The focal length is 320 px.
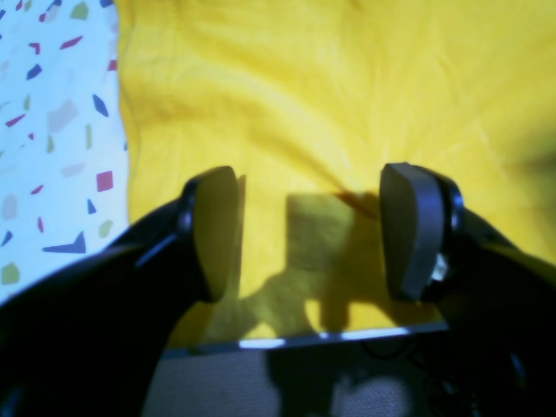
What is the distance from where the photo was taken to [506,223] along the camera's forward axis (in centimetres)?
11.2

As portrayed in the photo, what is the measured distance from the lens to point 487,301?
0.065 m

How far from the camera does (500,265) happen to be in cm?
6.1

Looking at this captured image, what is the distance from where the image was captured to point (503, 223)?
0.112 meters

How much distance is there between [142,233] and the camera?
3.17 inches

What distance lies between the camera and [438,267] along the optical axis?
0.074m

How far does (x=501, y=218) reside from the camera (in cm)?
11.2

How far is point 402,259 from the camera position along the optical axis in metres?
0.080

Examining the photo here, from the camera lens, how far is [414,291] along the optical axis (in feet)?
0.253
